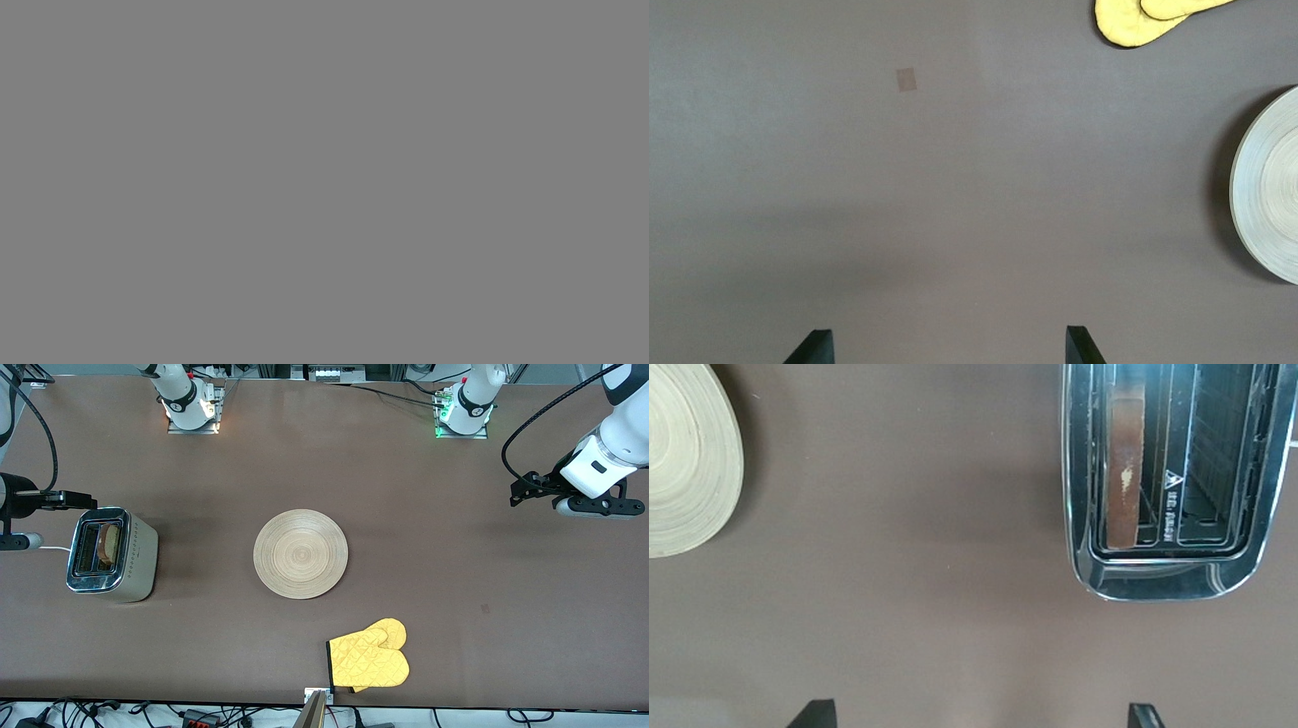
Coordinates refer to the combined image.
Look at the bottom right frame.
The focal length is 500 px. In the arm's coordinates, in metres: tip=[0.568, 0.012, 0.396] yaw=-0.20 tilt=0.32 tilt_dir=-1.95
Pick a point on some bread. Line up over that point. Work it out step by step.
Bread: at (1126, 470)
Spot straight below the gripper: (1028, 432)
Offset right in the image ≈ 0.072 m
Offset up in the image ≈ 0.024 m, ignoring height (the point only appears below the landing spot because of the viewpoint)
Image right, in the arm's axes = (cos(yaw), sin(yaw)) = (cos(-0.20), sin(-0.20)) = (0.980, -0.199)
Image up, in the arm's axes = (-sin(yaw), cos(yaw)) = (0.199, 0.980)
Move = offset right · image right + offset up · image up = 0.072 · (0.980, -0.199) + 0.024 · (0.199, 0.980) = (0.075, 0.009) m
Goal = tip + move = (0.568, 0.012) + (0.075, 0.009) = (0.643, 0.021) m
Length of the move = √(0.075² + 0.009²) = 0.076 m
Lined up to begin with (within 0.02 m)? 0.076 ≥ 0.02, so no
